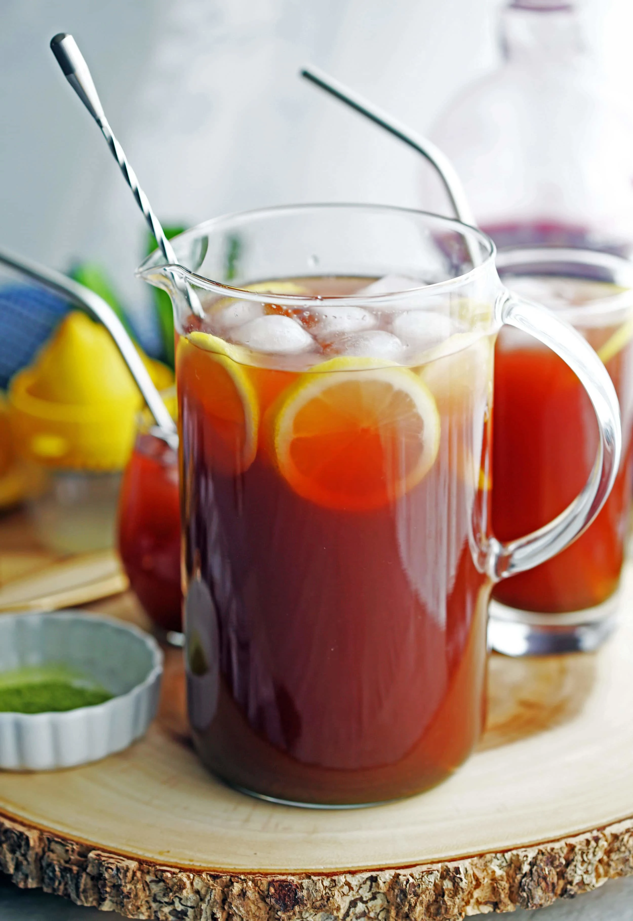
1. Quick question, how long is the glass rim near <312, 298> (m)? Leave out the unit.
0.129
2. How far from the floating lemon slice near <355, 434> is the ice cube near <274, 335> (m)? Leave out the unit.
0.044
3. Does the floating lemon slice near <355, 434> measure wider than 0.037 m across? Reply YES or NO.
YES
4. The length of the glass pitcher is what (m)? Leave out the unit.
0.218
